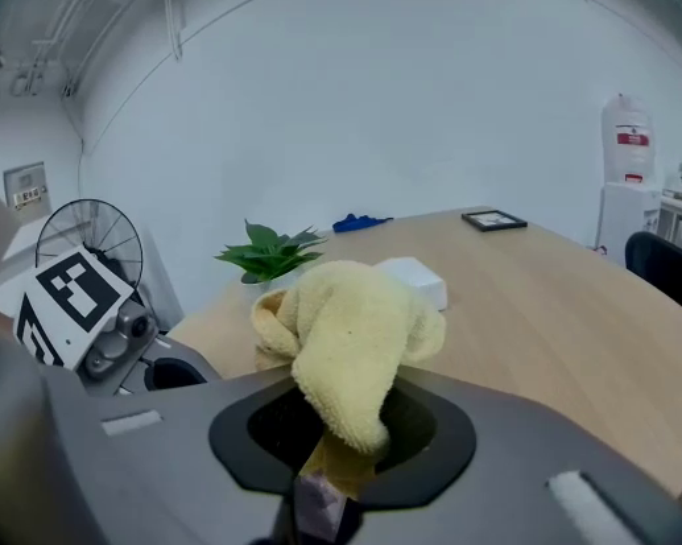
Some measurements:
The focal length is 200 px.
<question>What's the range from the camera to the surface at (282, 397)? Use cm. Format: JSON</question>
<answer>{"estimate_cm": 6.9}</answer>
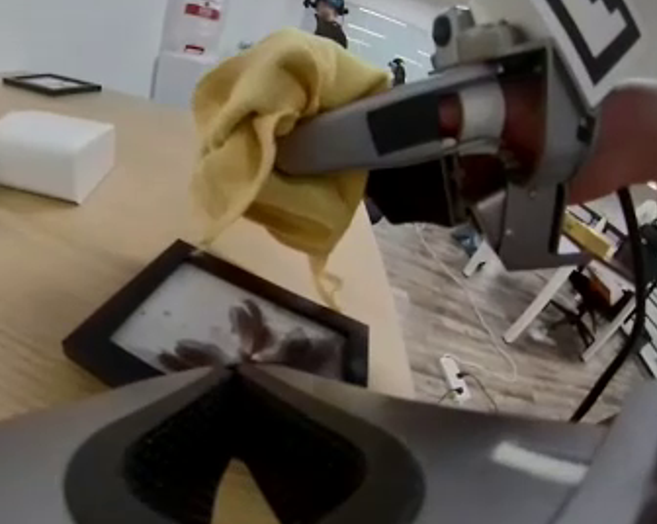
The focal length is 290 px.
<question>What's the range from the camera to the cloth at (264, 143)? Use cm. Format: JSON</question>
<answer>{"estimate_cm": 10.8}</answer>
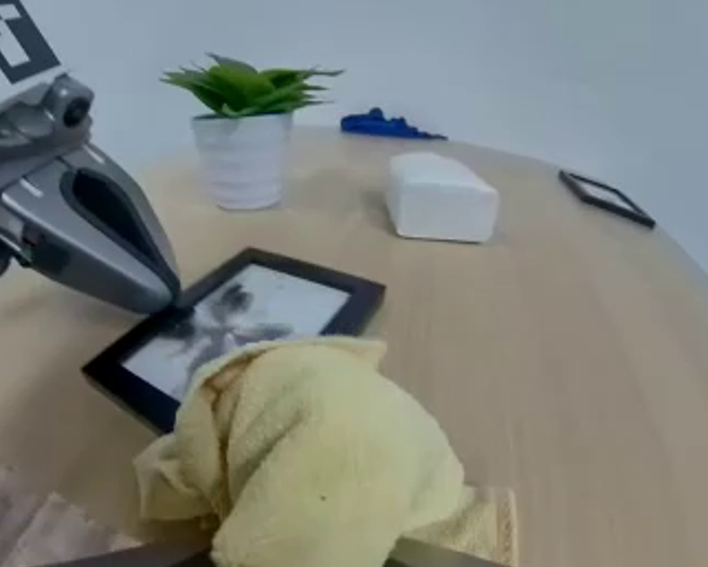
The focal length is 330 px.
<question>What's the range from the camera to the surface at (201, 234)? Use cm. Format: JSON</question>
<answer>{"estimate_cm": 30.8}</answer>
